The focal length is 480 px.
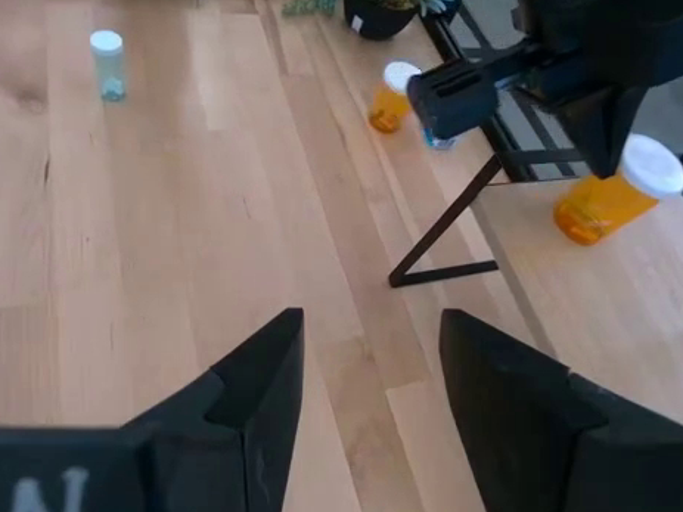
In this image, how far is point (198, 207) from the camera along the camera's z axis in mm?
428

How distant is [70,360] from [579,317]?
1.131 ft

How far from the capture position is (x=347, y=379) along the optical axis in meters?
0.388

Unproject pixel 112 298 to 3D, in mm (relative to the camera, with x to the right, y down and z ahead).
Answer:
(-178, 33, 365)

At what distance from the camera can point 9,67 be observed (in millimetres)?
443

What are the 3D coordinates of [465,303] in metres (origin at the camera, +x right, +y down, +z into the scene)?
(0.118, 0.045, 0.460)

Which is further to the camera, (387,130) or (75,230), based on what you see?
(387,130)

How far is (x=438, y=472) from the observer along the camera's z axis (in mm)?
371

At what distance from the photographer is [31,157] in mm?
404

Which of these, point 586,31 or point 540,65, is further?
point 540,65

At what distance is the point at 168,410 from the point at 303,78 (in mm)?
542

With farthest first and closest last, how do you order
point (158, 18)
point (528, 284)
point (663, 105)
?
1. point (663, 105)
2. point (158, 18)
3. point (528, 284)

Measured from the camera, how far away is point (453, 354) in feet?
0.311

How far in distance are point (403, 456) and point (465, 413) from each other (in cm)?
30.7

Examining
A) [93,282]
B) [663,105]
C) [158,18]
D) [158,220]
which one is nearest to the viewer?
[93,282]

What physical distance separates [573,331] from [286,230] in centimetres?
25.3

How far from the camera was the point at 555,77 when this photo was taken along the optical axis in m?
0.237

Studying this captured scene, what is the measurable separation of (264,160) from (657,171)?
0.330 meters

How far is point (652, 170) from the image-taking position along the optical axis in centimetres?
28.4

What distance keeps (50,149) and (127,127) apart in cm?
7.0

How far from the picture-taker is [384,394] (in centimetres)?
39.1

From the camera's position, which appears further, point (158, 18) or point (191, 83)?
point (158, 18)

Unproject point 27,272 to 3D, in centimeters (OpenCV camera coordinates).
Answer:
(-24.1, 1.2, 35.6)
